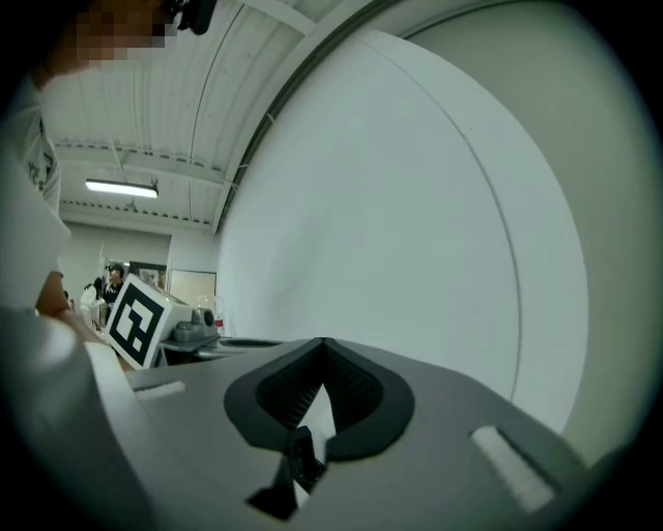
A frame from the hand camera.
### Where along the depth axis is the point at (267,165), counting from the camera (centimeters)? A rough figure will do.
About 91 centimeters

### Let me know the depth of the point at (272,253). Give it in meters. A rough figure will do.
About 0.64 meters

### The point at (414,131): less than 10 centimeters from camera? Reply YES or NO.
NO

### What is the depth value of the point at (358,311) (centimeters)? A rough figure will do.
About 30 centimeters

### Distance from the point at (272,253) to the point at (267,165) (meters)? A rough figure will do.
About 0.70 meters

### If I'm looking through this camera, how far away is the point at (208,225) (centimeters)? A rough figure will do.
About 315 centimeters

